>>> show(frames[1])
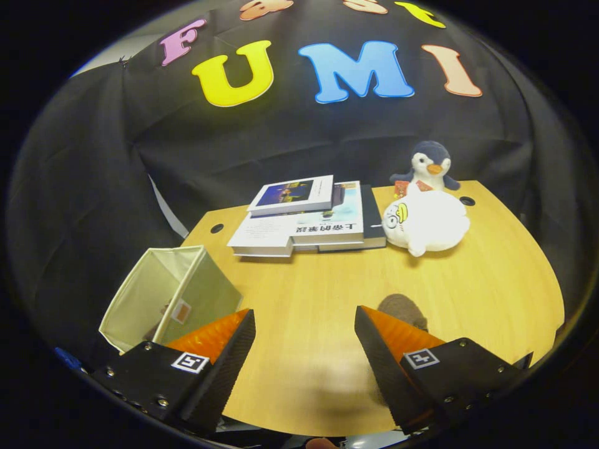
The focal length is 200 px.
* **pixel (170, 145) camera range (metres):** 0.734
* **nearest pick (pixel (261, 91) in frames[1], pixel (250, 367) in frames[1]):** pixel (250, 367) in frames[1]
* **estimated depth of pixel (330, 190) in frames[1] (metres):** 0.533
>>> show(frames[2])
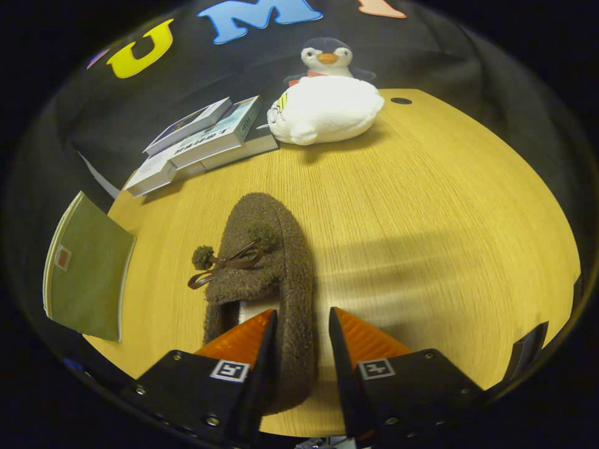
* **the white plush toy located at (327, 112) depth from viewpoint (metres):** 0.247
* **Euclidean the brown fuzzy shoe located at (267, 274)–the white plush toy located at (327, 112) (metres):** 0.252
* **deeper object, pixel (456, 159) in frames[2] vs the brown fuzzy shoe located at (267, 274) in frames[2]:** pixel (456, 159) in frames[2]
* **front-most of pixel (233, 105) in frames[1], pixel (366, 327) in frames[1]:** pixel (366, 327) in frames[1]
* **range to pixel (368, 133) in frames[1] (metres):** 0.619
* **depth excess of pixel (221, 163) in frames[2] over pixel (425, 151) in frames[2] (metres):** 0.110
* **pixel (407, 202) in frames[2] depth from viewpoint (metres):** 0.220
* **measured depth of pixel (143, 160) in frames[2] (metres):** 0.684
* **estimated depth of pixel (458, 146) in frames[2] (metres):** 0.245
